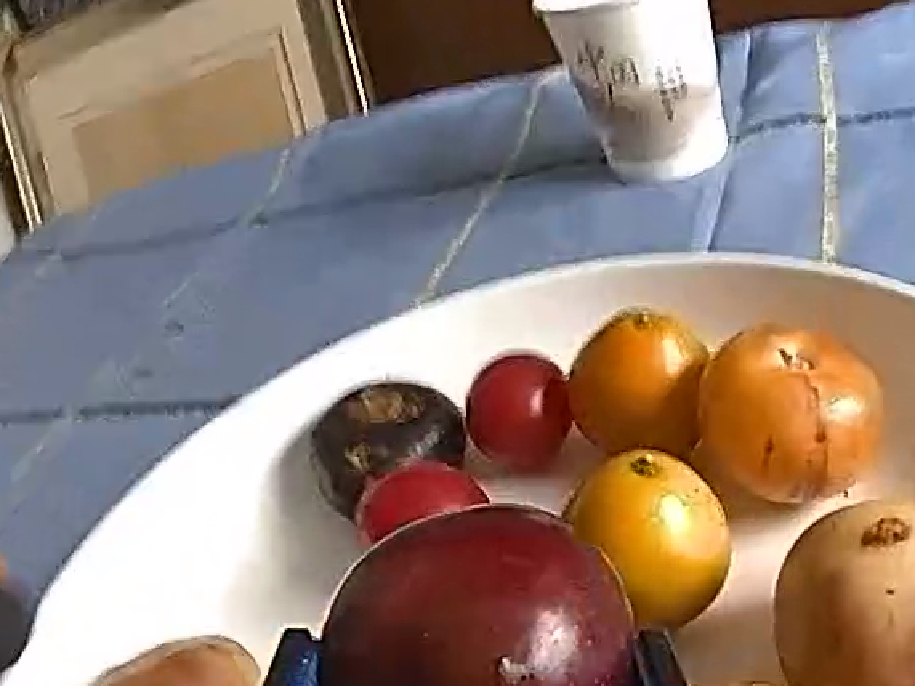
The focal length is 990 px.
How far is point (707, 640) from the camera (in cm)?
20.3
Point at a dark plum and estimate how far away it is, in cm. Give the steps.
Position in the image: (483, 656)
Edges: (321, 660), (632, 660)
Apparent size = 632 − 321 = 311 px
Actual size ≈ 3.7 cm
Depth = focal length × actual size ÷ apparent size = 990 × 3.7 ÷ 311 = 11.8 cm
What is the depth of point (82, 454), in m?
0.381
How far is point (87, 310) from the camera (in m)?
0.507
